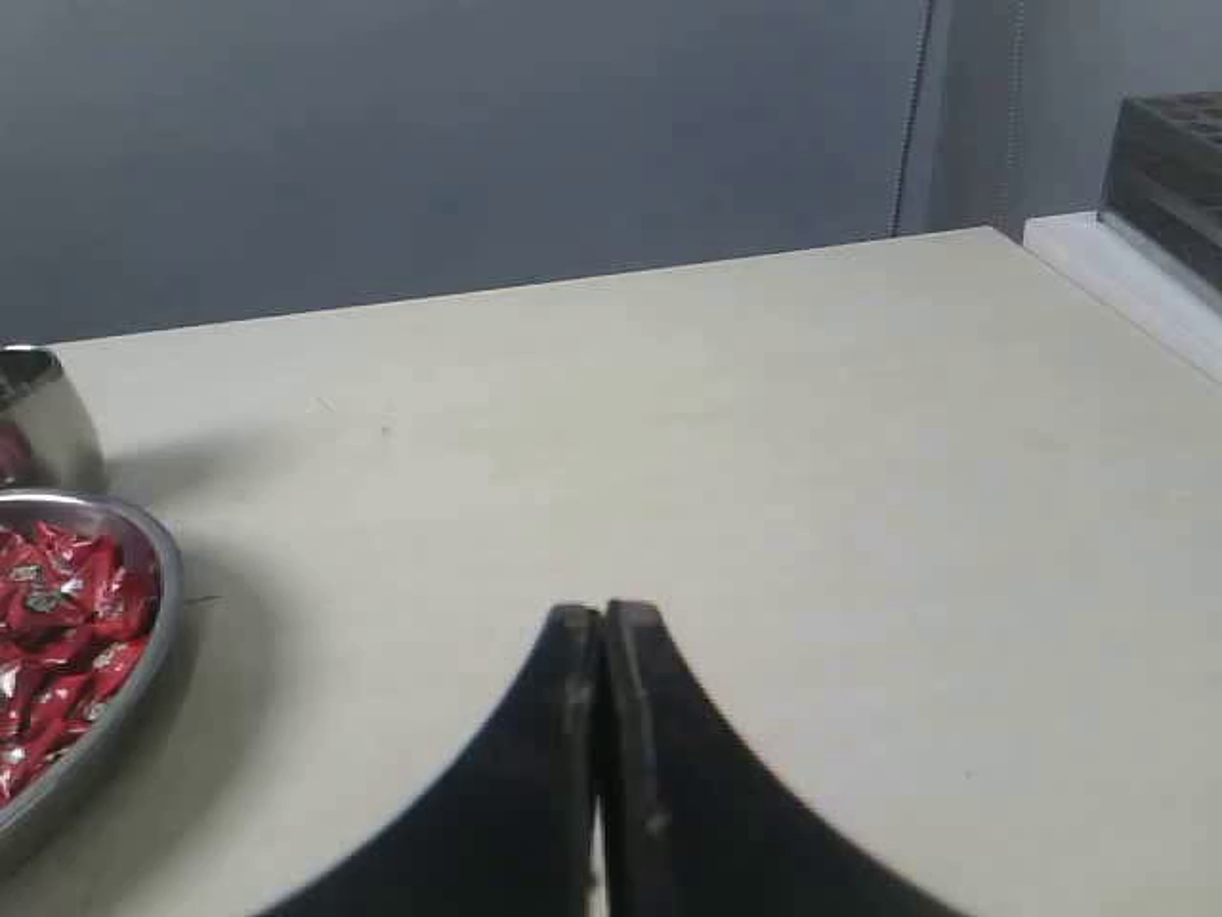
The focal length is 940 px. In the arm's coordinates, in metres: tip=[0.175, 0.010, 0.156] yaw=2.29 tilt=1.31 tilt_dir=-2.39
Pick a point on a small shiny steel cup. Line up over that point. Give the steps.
Small shiny steel cup: pixel (50, 411)
Where the gripper would land: below the picture
Gap right in the picture ≈ -0.277 m
Gap up in the picture ≈ 0.291 m
Picture right, in the arm's axes = (cos(yaw), sin(yaw)) = (cos(2.29), sin(2.29)) = (-0.659, 0.752)
Picture up, in the arm's axes = (-sin(yaw), cos(yaw)) = (-0.752, -0.659)
Move = gap right × picture right + gap up × picture up = -0.277 × (-0.659, 0.752) + 0.291 × (-0.752, -0.659) = (-0.036, -0.400) m
New position = tip + move = (0.175, 0.010) + (-0.036, -0.400) = (0.139, -0.390) m
Distance to move = √((-0.036)² + (-0.400)²) = 0.402 m
Lined up already (within 0.02 m)? 0.402 ≥ 0.02, so no
